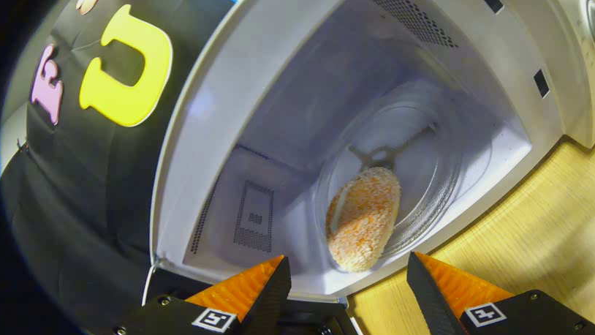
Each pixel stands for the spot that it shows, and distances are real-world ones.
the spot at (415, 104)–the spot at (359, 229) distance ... 18.0 centimetres
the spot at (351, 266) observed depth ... 19.1 centimetres
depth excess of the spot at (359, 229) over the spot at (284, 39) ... 11.6 centimetres
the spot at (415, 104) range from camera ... 24.8 centimetres
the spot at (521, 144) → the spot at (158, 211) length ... 27.7 centimetres
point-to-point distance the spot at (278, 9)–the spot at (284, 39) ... 1.5 centimetres
